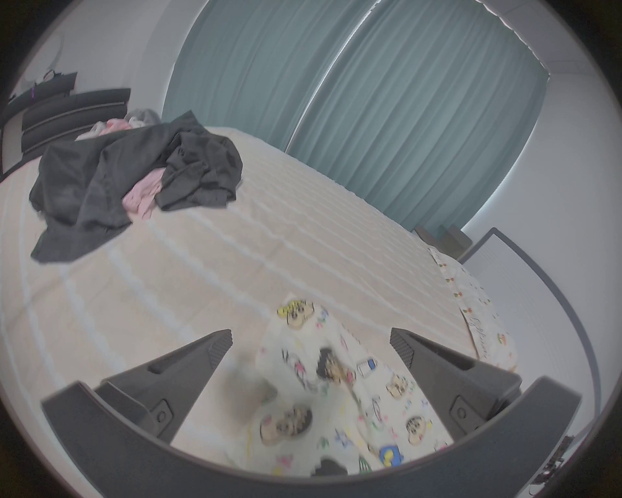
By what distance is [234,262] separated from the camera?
9.50 inches

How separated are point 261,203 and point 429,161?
1333 millimetres

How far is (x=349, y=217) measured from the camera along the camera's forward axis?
0.623m

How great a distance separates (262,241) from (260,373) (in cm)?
21.6

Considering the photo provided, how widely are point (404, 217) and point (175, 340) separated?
1.572 metres

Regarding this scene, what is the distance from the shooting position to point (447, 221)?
1.245 metres

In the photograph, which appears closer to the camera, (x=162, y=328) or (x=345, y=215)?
(x=162, y=328)

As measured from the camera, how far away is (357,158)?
3.780 feet

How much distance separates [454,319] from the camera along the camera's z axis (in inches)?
17.80

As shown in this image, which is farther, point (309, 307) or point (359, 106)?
point (359, 106)

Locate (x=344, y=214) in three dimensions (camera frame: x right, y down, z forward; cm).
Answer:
(13.1, -12.8, 62.0)

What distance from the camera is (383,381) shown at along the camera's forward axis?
0.189 meters

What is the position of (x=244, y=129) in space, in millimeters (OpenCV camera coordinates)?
(-560, -1024, 1194)

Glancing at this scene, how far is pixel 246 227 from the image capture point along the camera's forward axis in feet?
1.017

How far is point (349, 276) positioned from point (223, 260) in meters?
0.247

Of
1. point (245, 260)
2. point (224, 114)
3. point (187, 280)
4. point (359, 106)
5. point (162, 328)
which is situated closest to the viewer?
point (162, 328)

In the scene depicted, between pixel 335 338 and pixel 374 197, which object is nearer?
pixel 335 338

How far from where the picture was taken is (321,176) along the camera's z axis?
926mm

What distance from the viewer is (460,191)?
1071mm

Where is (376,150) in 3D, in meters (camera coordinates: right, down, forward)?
(0.494, -0.732, 1.088)

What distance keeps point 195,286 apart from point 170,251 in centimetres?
7.0

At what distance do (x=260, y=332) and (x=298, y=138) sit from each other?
1.375 metres

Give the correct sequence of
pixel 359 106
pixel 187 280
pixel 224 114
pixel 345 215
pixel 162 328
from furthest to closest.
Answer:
pixel 224 114
pixel 359 106
pixel 345 215
pixel 187 280
pixel 162 328
